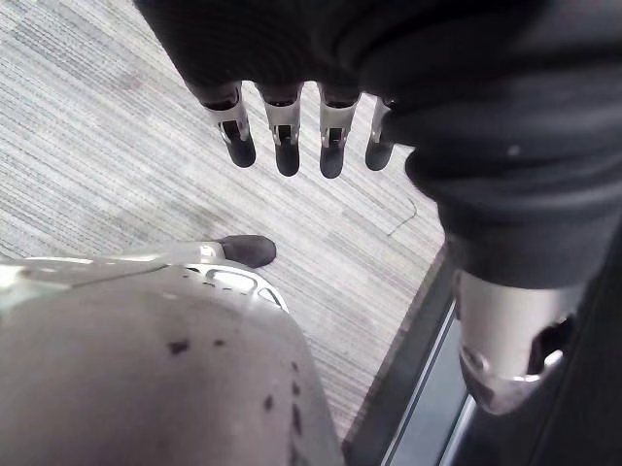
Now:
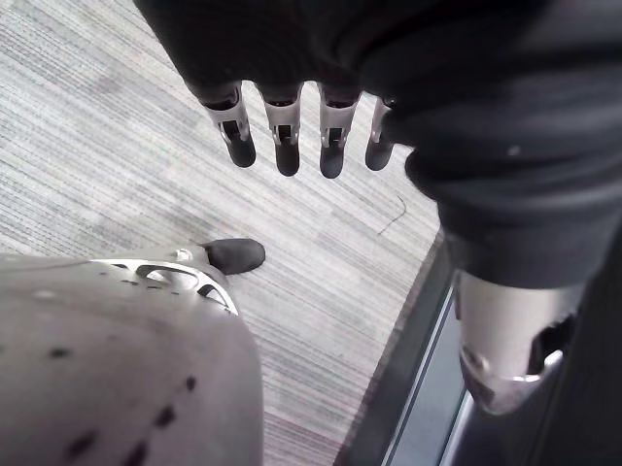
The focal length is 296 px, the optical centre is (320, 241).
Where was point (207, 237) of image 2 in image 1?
[221, 232]
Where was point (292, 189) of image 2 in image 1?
[304, 188]
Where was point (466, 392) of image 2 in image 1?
[467, 398]
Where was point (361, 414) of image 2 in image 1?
[363, 410]
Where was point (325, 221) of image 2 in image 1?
[335, 221]
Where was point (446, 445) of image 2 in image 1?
[447, 445]
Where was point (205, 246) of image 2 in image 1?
[220, 241]
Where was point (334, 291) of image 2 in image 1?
[342, 290]
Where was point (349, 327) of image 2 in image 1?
[355, 326]
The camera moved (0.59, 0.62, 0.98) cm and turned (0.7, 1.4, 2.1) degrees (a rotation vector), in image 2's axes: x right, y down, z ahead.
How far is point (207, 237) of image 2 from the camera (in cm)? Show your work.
In image 1: (221, 232)
Lens distortion: small
Corrected for the turn = (221, 232) rotated by (-0.7, -1.4, -2.1) degrees = (213, 239)
Shift in x = 213 − 207 = 6 px, too small to triangulate
Estimated depth ≈ 55.2 cm
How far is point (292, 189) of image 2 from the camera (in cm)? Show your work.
In image 1: (304, 188)
Lens distortion: small
Corrected for the turn = (304, 188) rotated by (-0.7, -1.4, -2.1) degrees = (295, 192)
Shift in x = 295 − 292 = 3 px, too small to triangulate
Estimated depth ≈ 60.1 cm
